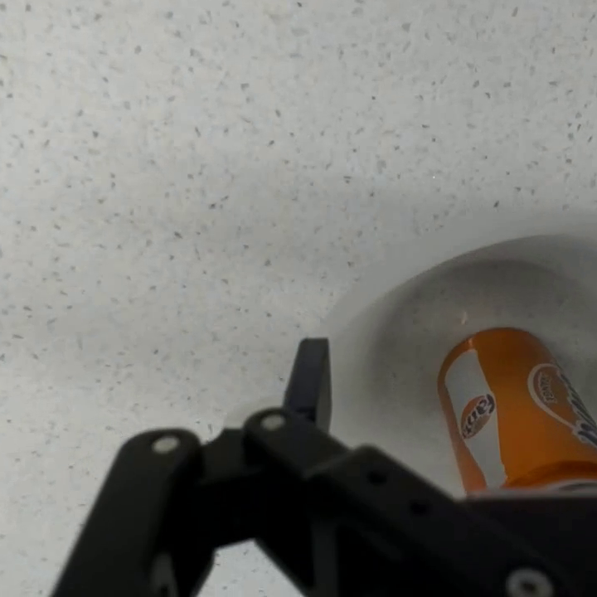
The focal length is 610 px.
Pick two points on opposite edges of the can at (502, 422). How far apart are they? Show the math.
True span ~ 5.3 cm
Endpoints: (450, 436), (581, 401)
Apparent span = sqrt((581 - 450)**2 + (436 - 401)**2) = 136 px
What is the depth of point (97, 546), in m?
0.08
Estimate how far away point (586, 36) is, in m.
0.23
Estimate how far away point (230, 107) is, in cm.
23.7
